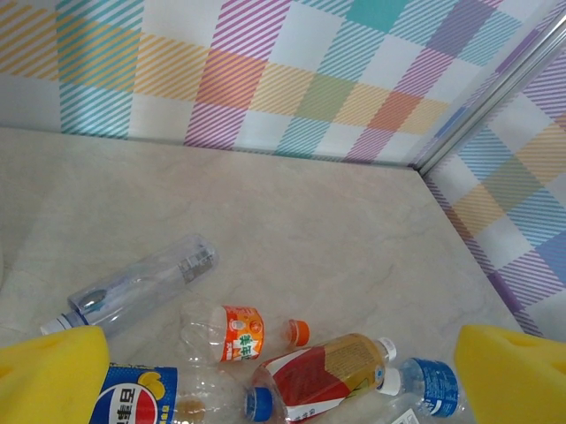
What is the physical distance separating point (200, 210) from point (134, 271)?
0.533ft

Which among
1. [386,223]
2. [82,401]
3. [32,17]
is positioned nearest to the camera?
[82,401]

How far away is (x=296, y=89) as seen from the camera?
0.56m

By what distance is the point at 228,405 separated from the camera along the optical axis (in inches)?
13.94

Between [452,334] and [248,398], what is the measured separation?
1.224 feet

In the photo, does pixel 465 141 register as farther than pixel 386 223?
Yes

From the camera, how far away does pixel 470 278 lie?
66.2 cm

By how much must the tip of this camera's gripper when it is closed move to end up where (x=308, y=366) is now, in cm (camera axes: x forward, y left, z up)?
(25.8, -3.0, -12.0)

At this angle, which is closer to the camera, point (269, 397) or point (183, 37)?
point (269, 397)

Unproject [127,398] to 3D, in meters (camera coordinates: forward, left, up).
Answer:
(0.275, 0.120, -0.149)

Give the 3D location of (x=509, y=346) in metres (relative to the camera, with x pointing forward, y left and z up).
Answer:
(0.074, -0.050, -0.029)

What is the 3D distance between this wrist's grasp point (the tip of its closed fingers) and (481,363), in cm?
4.9

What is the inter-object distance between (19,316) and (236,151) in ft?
1.32

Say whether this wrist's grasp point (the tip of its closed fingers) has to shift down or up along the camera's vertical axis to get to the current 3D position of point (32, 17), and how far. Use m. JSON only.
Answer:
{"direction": "up", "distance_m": 0.247}

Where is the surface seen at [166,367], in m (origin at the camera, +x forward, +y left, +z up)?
(0.309, 0.100, -0.139)

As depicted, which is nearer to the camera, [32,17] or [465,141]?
[32,17]

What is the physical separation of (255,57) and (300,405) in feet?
1.45

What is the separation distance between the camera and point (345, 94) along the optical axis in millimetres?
608

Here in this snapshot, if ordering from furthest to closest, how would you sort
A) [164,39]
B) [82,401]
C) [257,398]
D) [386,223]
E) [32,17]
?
[386,223] → [164,39] → [32,17] → [257,398] → [82,401]

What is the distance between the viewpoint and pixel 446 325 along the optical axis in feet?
1.83

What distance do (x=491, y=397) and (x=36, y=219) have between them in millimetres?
455

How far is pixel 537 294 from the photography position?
67.7cm

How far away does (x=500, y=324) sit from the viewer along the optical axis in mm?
613

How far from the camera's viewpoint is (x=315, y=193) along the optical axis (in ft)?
2.06

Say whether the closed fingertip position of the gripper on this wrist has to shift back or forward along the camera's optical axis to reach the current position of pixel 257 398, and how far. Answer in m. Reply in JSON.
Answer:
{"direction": "forward", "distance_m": 0.237}

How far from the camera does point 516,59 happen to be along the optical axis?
2.208ft

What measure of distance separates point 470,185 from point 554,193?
16.5 cm
